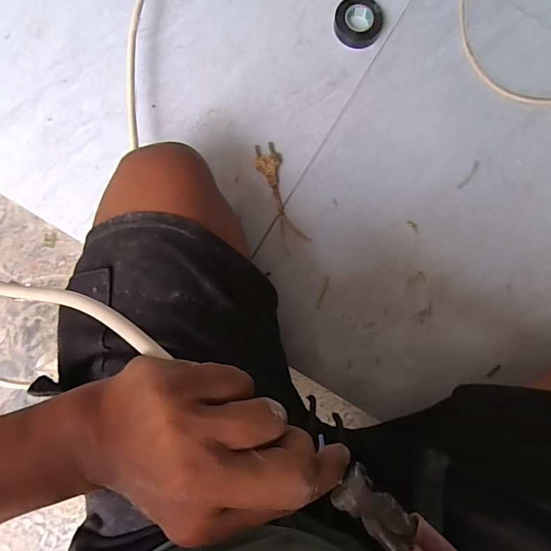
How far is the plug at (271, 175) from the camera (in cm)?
53.1
